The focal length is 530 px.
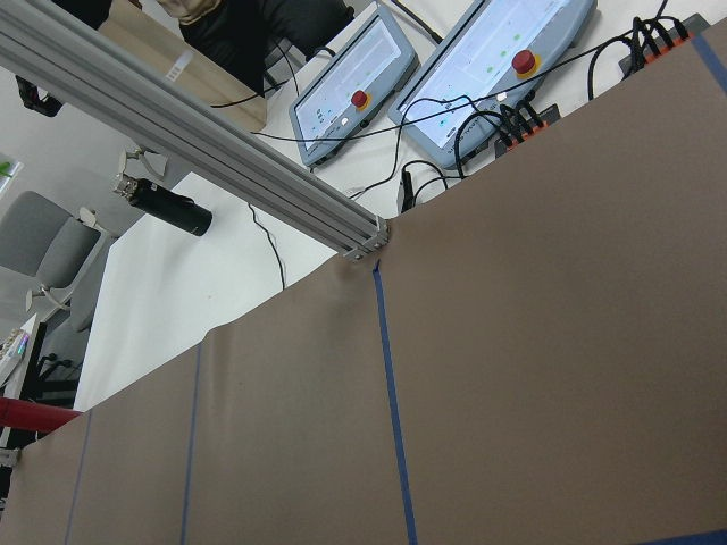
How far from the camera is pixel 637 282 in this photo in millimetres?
438

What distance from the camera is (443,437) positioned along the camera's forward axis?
51.0cm

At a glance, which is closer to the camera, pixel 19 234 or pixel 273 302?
pixel 273 302

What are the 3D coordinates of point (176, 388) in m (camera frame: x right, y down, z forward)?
(-0.322, 0.202, 0.899)

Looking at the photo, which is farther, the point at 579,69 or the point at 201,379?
the point at 201,379

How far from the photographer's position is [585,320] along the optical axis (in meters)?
0.457

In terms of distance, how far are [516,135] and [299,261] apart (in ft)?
1.593

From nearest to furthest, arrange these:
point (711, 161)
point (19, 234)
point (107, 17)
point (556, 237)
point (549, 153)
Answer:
point (711, 161)
point (556, 237)
point (549, 153)
point (107, 17)
point (19, 234)

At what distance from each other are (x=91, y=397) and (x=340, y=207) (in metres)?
1.127

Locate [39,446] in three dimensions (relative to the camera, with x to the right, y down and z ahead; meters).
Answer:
(-0.773, 0.418, 1.242)

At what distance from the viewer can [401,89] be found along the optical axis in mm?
940

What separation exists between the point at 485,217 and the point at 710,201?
21.0 centimetres

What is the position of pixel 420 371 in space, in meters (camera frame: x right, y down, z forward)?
(0.059, 0.108, 0.558)

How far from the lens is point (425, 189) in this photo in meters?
0.803

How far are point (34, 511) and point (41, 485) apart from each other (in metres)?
0.053

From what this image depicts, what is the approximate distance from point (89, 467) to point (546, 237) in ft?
3.178

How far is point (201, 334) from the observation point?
112.3 centimetres

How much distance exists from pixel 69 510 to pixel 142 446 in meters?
0.264

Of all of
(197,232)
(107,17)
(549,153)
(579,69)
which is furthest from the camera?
(197,232)

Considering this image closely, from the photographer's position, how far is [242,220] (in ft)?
3.883

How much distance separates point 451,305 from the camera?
561mm

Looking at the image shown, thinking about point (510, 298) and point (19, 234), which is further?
point (19, 234)

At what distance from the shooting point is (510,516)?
0.440 metres
